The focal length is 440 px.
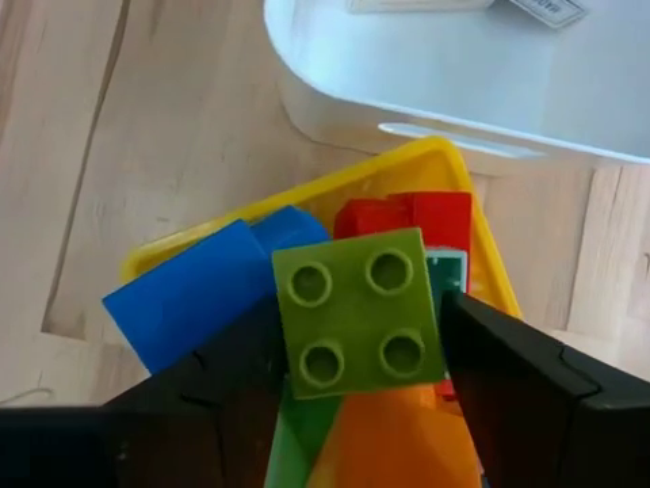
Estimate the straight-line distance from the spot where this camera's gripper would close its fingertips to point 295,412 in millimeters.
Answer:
35

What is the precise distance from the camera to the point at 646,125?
0.15m

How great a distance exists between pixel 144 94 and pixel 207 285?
12.1 centimetres

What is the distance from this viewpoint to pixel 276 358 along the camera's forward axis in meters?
0.09

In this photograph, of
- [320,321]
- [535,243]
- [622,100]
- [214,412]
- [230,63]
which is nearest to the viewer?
[214,412]

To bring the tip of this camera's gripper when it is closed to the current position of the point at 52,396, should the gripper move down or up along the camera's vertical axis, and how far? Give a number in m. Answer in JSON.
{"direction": "down", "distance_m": 0.045}

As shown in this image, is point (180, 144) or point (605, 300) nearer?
point (180, 144)

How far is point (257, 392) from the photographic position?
0.08 meters

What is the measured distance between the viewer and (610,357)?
0.22 metres

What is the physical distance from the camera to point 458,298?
0.10m

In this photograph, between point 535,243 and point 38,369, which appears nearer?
point 38,369

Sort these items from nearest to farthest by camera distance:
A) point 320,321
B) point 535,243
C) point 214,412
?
1. point 214,412
2. point 320,321
3. point 535,243

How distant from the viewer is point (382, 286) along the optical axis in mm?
87

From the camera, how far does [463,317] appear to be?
0.298ft

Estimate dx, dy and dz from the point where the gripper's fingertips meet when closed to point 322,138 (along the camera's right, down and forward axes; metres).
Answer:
(-0.013, -0.062, 0.078)

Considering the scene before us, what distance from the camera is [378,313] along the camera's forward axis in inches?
3.42

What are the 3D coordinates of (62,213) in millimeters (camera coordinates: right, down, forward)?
(-107, -12, 181)

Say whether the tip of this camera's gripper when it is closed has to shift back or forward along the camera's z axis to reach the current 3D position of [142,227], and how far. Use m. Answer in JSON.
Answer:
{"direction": "forward", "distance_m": 0.076}

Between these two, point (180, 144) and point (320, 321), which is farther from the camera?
point (180, 144)

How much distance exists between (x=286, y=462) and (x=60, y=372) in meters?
0.12

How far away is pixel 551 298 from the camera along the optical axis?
8.35 inches

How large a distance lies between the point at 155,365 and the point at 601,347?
212 millimetres

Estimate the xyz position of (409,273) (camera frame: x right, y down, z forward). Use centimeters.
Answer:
(1.6, 0.6, 8.5)

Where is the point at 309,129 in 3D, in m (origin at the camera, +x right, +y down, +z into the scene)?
(-0.006, -0.047, 0.181)

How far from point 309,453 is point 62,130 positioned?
15.8 centimetres

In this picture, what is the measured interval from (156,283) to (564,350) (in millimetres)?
84

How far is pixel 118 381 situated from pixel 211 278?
114 millimetres
